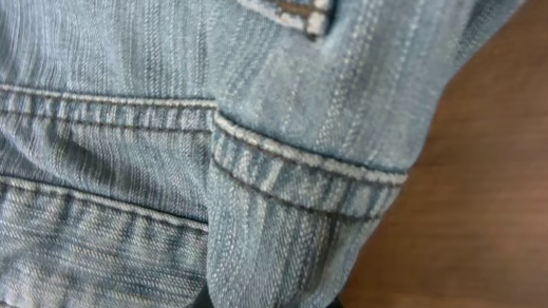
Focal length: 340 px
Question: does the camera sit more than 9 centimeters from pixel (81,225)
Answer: yes

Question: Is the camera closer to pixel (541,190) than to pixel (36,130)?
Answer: yes

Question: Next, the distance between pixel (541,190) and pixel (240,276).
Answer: approximately 7.9 centimeters

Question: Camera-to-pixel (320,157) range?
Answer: approximately 7.1 centimeters

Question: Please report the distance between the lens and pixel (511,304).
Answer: approximately 9.1 centimeters

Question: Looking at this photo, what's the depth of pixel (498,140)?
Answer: approximately 9.0 centimeters

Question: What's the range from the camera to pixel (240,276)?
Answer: approximately 7.6 centimeters

